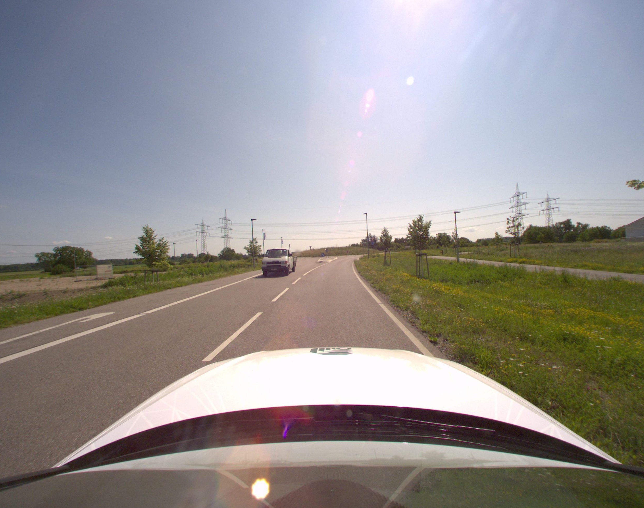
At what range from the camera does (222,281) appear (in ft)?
51.4

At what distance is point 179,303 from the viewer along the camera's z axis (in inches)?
333

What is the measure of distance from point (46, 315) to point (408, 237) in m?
16.6

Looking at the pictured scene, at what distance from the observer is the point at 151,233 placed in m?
15.9

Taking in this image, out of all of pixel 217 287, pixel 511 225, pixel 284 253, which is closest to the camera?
pixel 217 287

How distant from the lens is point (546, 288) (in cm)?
1013

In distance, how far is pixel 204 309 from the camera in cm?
727

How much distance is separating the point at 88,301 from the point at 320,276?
34.4ft

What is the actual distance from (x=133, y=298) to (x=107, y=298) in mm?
980

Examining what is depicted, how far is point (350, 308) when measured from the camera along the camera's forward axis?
6714 millimetres

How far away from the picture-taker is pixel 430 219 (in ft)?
50.8

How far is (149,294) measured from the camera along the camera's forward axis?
444 inches

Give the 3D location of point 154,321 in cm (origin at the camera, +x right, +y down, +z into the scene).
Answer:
(-395, 158, 607)

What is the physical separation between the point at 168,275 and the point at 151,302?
23.9 m

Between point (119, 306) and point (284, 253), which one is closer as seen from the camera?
point (119, 306)

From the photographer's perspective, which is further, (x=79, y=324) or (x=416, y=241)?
(x=416, y=241)

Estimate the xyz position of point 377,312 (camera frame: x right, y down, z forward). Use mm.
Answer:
(1400, 1440, 6305)

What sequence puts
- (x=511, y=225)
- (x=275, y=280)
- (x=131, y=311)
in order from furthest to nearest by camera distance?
(x=511, y=225), (x=275, y=280), (x=131, y=311)

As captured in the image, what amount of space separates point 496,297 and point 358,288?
4991 mm

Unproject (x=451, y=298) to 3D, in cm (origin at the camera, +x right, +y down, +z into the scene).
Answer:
(369, 124, 708)

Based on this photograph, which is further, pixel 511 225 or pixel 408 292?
pixel 511 225

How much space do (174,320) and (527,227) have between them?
3236cm

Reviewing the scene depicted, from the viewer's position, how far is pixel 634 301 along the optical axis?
790 centimetres
